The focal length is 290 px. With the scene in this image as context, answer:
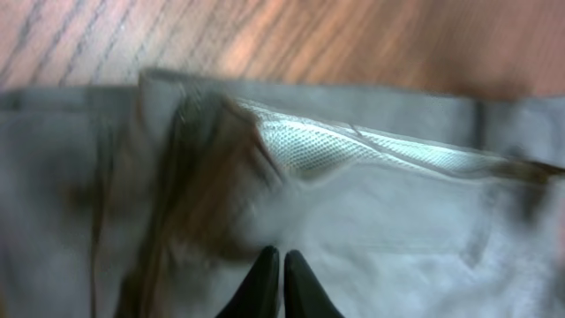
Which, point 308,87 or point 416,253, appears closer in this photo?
point 308,87

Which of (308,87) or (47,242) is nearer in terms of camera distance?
(47,242)

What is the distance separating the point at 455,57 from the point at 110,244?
20.4 centimetres

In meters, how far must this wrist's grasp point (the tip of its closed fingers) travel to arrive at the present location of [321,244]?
0.055

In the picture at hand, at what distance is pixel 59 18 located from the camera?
9.6 cm

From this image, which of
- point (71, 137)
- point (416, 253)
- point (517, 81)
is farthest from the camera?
point (517, 81)

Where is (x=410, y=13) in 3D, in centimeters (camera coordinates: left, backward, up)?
(-6.9, -15.4, 7.9)

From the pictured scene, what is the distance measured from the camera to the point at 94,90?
102 mm

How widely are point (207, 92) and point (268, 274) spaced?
0.076m

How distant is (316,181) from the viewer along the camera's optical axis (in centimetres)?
13.7

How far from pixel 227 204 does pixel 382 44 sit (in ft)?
0.370

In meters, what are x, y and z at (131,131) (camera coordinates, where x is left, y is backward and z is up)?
(0.057, -0.107, 0.011)

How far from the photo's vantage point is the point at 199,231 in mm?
119

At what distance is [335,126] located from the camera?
0.140 m

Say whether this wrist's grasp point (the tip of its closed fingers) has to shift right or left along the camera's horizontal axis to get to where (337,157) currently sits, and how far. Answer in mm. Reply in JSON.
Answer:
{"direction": "right", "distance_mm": 27}

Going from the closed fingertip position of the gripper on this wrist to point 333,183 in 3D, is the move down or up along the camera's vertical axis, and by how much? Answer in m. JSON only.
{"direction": "up", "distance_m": 0.022}

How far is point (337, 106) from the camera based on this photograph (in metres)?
0.142

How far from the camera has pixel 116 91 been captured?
0.342ft

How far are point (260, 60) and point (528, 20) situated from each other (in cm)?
19.7

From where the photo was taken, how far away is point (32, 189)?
0.097m

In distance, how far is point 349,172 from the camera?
143 millimetres

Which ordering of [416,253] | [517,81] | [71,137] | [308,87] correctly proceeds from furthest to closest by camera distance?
[517,81], [416,253], [308,87], [71,137]

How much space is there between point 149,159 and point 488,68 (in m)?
0.208

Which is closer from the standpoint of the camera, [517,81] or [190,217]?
[190,217]

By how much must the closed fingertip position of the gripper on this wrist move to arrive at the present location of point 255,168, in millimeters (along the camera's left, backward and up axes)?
(11, -29, 30)

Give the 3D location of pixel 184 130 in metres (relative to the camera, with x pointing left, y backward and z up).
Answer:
(0.040, -0.114, 0.012)

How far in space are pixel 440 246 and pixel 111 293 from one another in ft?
0.590
